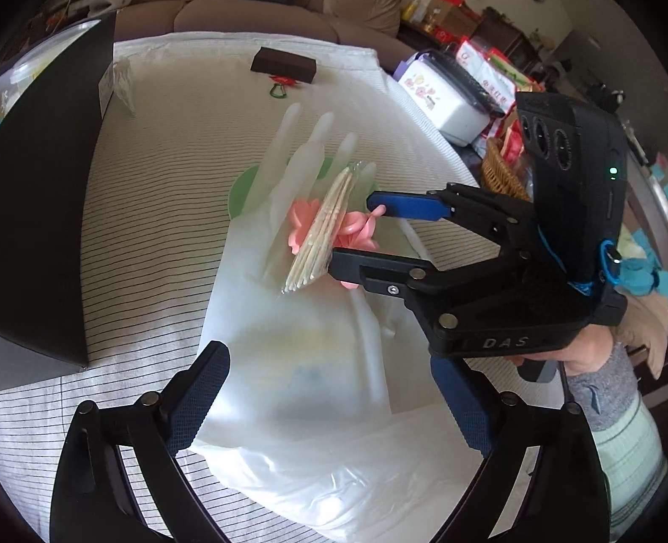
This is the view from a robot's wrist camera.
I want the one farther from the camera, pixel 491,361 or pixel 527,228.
pixel 491,361

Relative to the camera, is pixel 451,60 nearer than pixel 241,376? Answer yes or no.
no

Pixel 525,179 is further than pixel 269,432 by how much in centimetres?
18.4

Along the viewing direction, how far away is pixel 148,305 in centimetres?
12.6

